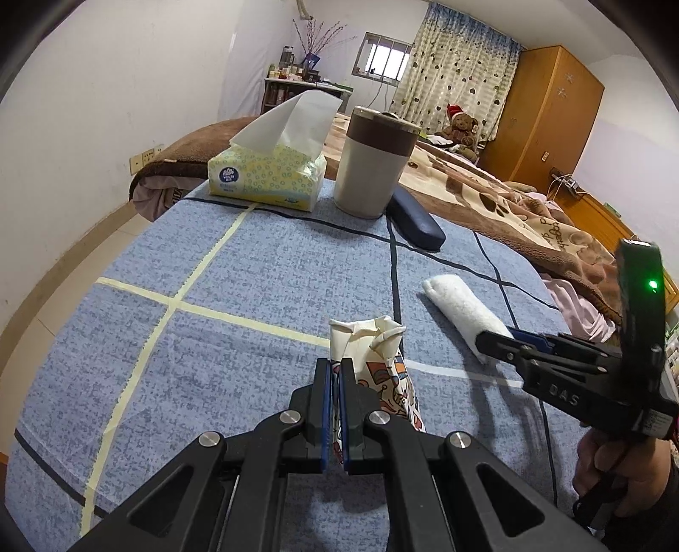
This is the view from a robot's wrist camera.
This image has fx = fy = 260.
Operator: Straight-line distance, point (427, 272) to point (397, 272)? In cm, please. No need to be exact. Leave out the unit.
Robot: 4
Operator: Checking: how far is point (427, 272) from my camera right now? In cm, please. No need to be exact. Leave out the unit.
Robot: 27
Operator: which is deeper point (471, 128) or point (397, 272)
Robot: point (471, 128)
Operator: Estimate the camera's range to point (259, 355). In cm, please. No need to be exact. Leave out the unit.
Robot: 16
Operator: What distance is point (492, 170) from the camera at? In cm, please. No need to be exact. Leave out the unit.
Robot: 189
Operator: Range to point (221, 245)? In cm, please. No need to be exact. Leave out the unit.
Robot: 22
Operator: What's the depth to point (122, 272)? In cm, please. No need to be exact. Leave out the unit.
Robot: 17
